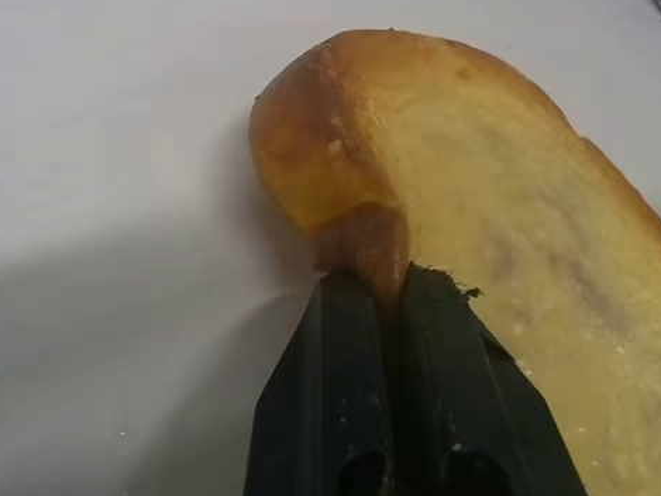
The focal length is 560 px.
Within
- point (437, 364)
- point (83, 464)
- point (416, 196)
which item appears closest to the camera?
point (437, 364)

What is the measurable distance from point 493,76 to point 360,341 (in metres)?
0.093

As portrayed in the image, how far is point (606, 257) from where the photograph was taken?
0.416 ft

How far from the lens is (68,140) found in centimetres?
11.6

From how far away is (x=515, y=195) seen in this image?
4.86 inches

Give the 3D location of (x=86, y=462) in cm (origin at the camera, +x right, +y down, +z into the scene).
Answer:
(-3.8, 3.4, 8.9)

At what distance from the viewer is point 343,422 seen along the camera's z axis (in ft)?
0.202

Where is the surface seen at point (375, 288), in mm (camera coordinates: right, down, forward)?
(7, 6, 85)

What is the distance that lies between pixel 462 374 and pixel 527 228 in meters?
0.063

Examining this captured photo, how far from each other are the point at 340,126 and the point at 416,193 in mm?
22

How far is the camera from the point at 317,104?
0.102m

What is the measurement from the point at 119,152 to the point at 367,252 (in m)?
0.062

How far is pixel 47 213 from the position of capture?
10.7cm

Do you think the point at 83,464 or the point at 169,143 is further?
the point at 169,143

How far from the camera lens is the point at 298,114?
10.4 centimetres

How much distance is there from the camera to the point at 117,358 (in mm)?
98

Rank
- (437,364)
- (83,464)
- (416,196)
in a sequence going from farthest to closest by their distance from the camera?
(416,196) > (83,464) > (437,364)

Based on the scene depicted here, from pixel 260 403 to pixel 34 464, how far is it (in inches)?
1.73

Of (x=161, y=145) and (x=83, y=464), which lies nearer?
(x=83, y=464)

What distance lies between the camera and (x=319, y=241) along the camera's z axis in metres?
0.100

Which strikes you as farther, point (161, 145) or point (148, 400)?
point (161, 145)

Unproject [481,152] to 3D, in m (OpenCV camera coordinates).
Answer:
(0.033, -0.021, 0.124)

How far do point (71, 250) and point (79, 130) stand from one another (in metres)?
0.029
